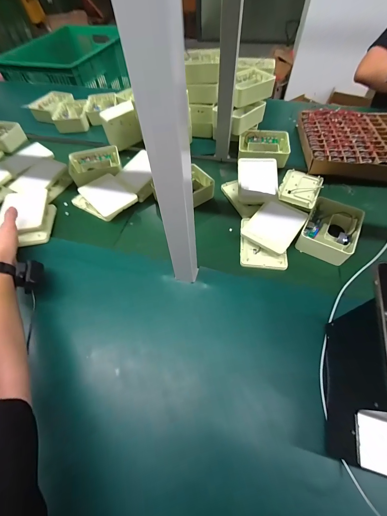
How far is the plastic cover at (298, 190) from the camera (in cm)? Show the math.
Endpoints: (281, 182), (318, 196)
Actual size ≈ 10.5 cm
Size in the image = √((318 - 281)² + (196 - 182)²) = 40 px
Focal length ≈ 220 px
Depth = focal length × actual size / size in the image = 220 × 10.5 / 40 = 57.8 cm
